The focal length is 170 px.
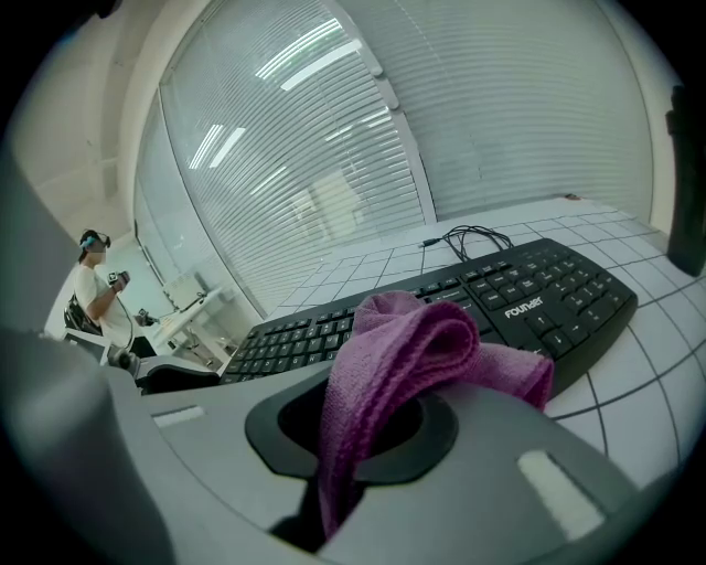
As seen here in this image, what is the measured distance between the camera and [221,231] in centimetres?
78.3

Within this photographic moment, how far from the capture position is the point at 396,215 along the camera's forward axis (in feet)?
1.613

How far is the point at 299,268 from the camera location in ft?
2.433

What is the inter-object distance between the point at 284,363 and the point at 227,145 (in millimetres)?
874

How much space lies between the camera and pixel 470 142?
0.316 meters

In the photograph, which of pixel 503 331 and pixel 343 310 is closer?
pixel 503 331

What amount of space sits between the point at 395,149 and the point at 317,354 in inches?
20.26

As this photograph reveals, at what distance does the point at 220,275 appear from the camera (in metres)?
0.998

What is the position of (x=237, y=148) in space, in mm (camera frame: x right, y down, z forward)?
(-474, -534, 493)

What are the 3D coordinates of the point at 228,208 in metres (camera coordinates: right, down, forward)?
(-0.618, -0.351, 0.676)

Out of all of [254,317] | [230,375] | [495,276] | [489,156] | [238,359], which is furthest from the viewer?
[254,317]

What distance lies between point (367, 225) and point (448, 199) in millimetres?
263

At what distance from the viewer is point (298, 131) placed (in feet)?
1.383

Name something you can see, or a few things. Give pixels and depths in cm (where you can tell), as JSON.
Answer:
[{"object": "cloth", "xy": [403, 347], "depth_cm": 6.6}, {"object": "person", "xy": [97, 290]}]

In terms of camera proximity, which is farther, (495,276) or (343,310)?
(343,310)

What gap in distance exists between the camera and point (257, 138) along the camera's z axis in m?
0.459

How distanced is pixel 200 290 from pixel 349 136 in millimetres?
1630

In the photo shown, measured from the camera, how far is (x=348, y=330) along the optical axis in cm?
16.0
